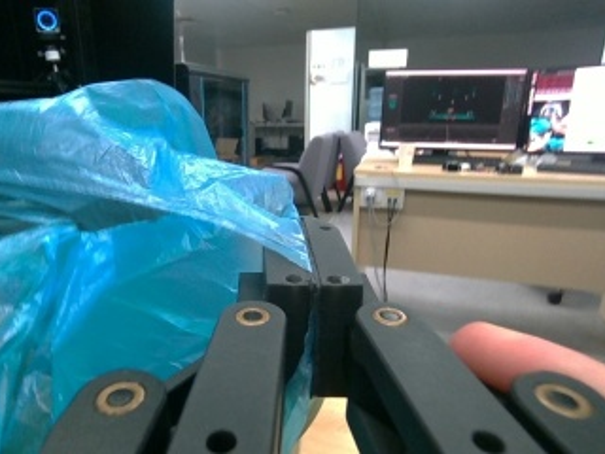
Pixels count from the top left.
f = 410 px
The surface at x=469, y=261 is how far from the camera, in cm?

about 170.2 centimetres

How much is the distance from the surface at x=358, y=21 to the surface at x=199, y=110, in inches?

about 161.4 inches

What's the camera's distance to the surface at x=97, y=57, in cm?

about 140.7 centimetres

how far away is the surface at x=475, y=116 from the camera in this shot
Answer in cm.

about 196.5 centimetres

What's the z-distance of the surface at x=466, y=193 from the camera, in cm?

about 162.9 centimetres

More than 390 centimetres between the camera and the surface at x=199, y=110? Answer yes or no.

no

